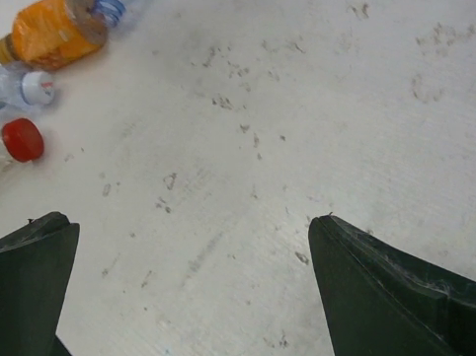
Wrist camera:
If this photo were printed on thin paper and viewed from the back against a light, which side would the orange bottle at x=56, y=35 be on, right or left?

Right

Is the horizontal gap from the orange bottle at x=56, y=35 to the left edge bigger than half the image width?

No

